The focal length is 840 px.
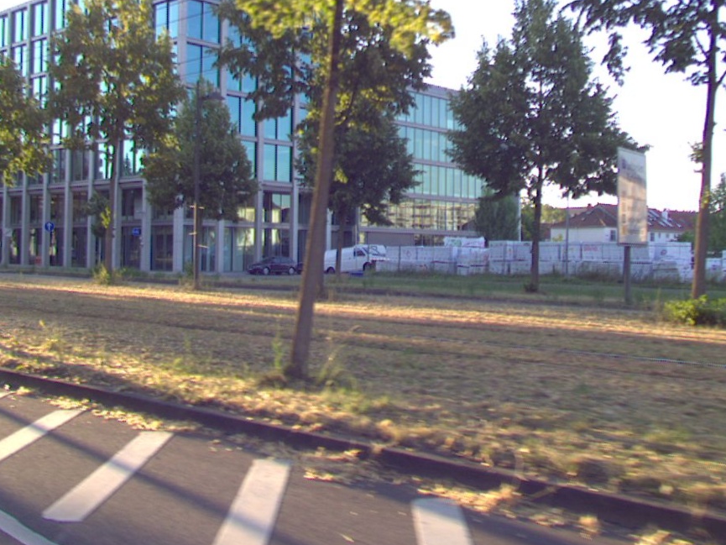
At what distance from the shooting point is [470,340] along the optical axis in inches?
486

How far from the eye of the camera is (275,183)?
70.9 m

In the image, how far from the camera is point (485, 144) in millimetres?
31343

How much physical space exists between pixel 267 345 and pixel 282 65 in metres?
13.1

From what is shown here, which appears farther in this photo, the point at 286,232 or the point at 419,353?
the point at 286,232

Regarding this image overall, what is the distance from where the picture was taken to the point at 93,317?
15.9 metres

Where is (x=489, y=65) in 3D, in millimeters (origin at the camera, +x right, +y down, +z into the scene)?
(4602, -7285, 30117)

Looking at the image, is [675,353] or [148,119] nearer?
[675,353]

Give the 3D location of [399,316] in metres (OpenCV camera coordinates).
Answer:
(0.74, 0.87, 17.49)

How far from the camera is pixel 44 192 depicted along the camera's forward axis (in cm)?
7590

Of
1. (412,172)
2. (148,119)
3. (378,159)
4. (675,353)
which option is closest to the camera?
(675,353)

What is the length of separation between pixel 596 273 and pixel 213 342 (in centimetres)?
3396

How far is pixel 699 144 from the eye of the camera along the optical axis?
1609 centimetres

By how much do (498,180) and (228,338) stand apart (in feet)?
71.7

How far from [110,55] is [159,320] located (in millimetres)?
14459

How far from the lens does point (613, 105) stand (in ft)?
94.8

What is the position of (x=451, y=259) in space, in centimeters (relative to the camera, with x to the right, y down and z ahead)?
(521, -78, 4944)

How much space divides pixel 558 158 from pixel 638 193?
11.4 ft

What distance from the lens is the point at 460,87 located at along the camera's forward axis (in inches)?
1228

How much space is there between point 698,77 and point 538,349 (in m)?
7.64

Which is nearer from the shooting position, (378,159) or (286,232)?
(378,159)

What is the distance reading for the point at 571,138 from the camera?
30168 mm

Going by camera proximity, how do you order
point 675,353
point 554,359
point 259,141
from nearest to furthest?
point 554,359 → point 675,353 → point 259,141
